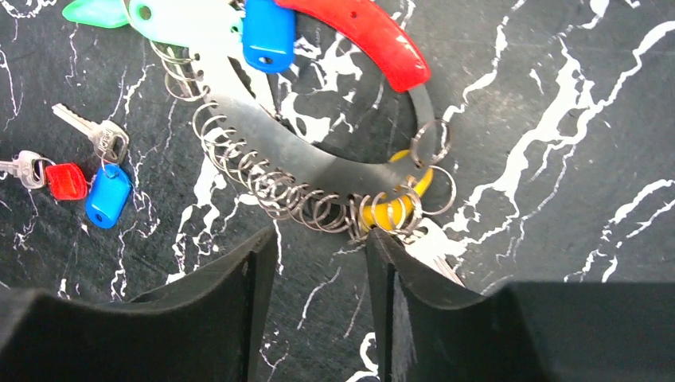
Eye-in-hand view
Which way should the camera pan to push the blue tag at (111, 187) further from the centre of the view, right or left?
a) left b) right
b
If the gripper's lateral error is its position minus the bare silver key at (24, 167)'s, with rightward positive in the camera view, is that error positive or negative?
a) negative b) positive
b
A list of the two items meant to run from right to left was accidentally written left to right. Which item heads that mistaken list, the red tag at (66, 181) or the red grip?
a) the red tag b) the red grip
a
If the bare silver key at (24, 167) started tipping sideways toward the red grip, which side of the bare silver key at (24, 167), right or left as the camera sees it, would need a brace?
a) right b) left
a
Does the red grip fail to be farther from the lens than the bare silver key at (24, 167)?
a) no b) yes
b
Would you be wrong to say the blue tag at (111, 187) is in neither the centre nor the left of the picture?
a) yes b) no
a
